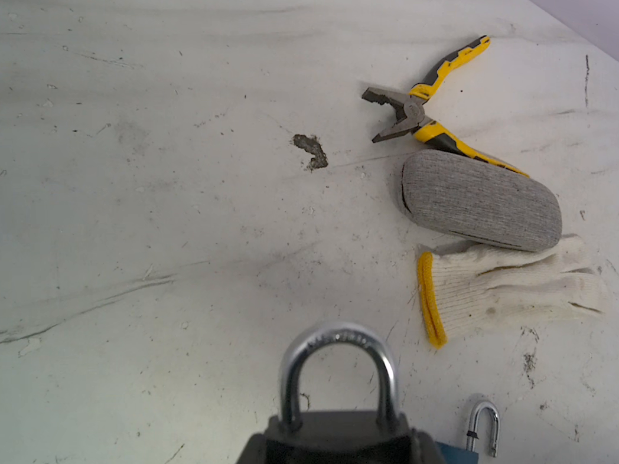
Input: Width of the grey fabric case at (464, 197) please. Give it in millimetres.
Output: It's about 61 mm across.
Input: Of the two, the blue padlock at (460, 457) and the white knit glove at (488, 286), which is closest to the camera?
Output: The blue padlock, by the look of it.
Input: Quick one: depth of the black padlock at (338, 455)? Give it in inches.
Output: It's about 3.2 in away.
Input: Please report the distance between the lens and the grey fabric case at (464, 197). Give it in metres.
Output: I'd say 0.309 m.
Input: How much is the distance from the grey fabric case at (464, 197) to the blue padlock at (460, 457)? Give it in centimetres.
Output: Somewhere around 17.8 cm.
